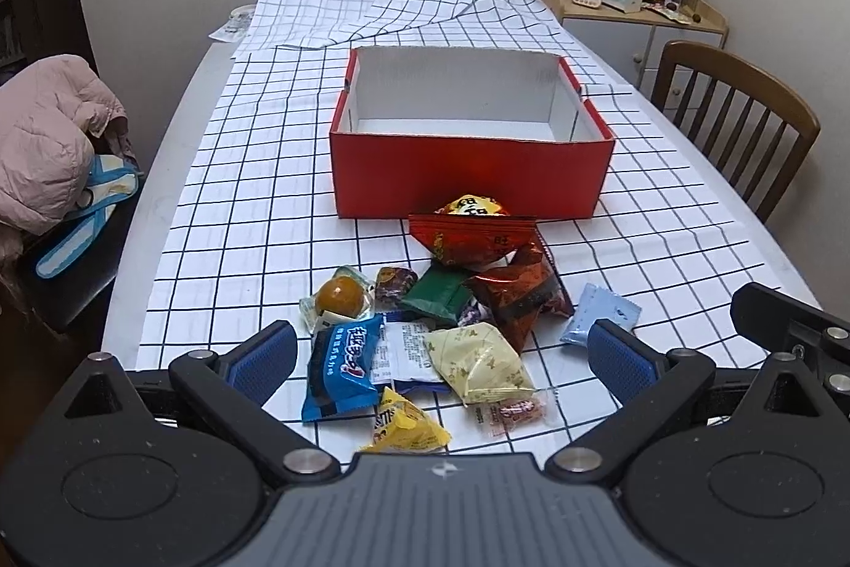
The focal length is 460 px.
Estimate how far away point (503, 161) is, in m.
0.441
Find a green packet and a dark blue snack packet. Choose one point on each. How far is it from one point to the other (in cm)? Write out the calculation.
Green packet: at (439, 294), depth ≈ 39.2 cm
Dark blue snack packet: at (340, 364), depth ≈ 31.3 cm
Offset across the image ≈ 8.0 cm
Depth offset = 39.2 - 31.3 = 7.9 cm
Total distance = sqrt(offset across the image^2 + depth offset^2) = sqrt(8.0^2 + 7.9^2) = 11.2 cm
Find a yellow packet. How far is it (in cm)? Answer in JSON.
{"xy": [405, 428], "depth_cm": 28.4}
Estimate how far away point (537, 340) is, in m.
0.390
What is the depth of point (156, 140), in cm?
128.4
